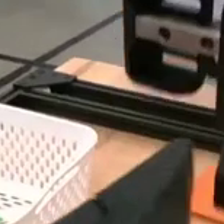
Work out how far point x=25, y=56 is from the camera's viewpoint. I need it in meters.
2.985 m
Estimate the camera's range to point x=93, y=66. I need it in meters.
0.778 m
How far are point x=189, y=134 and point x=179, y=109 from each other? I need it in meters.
0.056 m
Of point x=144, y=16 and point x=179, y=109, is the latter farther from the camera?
yes
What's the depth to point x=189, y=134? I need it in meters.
0.572 m
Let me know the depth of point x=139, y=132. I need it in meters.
0.600 m
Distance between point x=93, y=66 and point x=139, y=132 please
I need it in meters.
0.213 m
